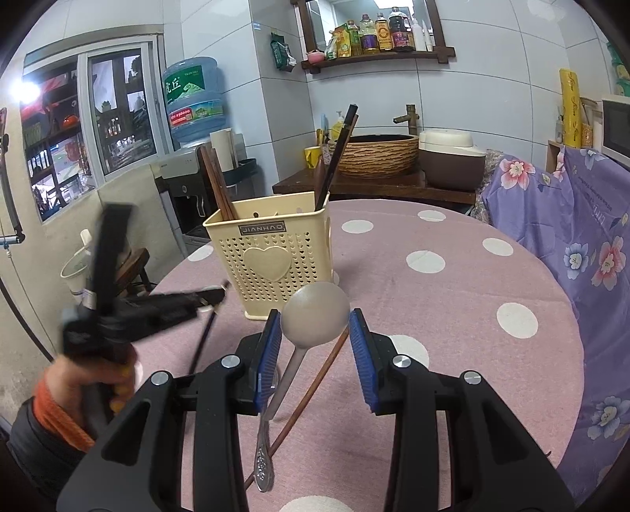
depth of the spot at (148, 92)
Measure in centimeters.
77.3 centimeters
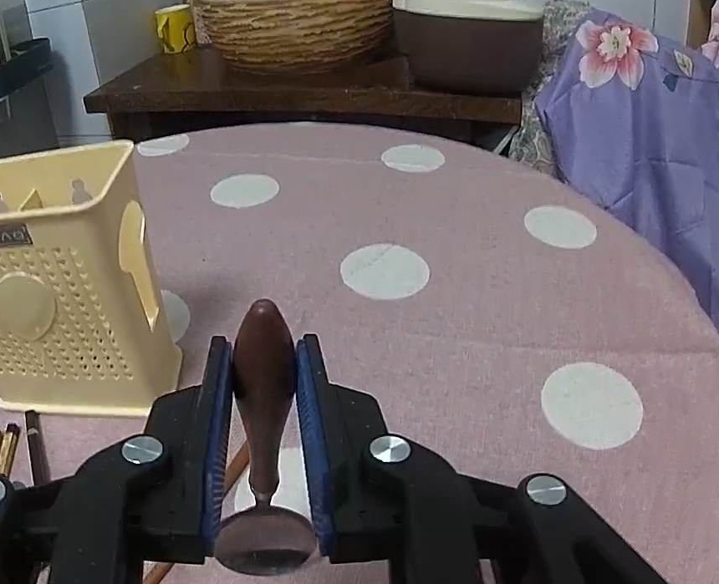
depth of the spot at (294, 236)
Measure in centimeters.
44.7 centimeters
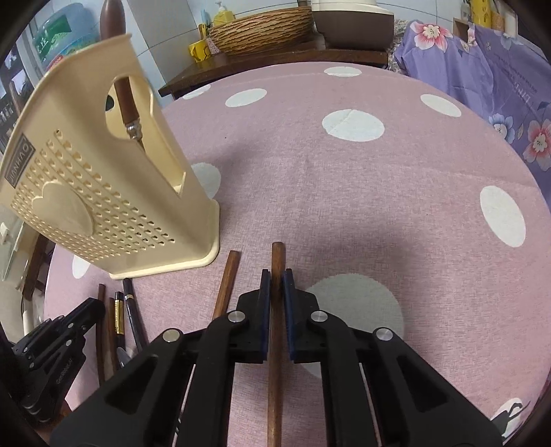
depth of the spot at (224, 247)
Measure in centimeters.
15.6 centimeters
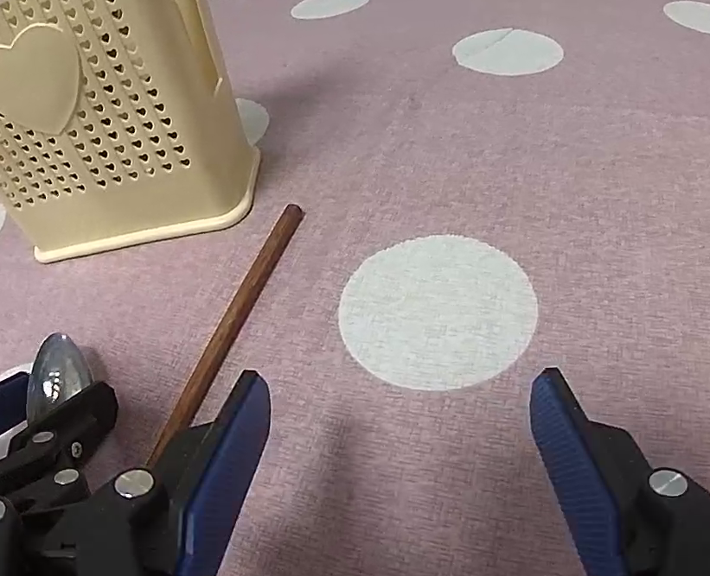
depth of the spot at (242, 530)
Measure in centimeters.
14.8 centimeters
